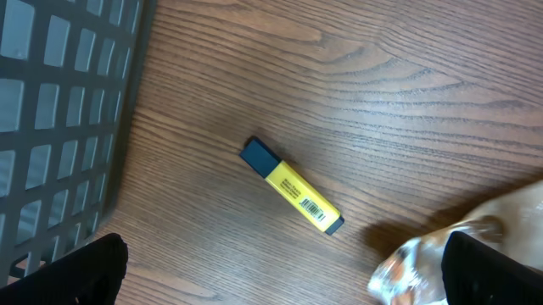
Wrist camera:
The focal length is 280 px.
Of the grey grid-walled basket and the yellow highlighter, the one in front from the camera's view is the grey grid-walled basket.
Lengthwise, the yellow highlighter comes in at around 0.11 meters.
